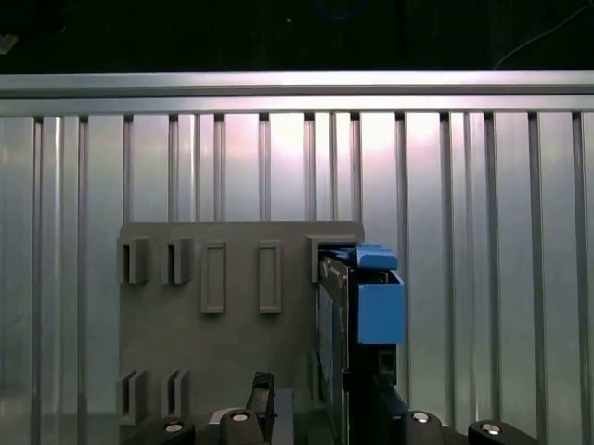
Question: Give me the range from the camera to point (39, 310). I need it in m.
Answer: 0.313 meters

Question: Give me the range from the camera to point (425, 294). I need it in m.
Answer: 0.318 meters

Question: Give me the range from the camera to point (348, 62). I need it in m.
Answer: 1.126 meters

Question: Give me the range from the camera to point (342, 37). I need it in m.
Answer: 1.129 meters

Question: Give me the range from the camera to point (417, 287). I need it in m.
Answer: 0.318 meters

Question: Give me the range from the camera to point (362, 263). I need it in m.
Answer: 0.155 meters

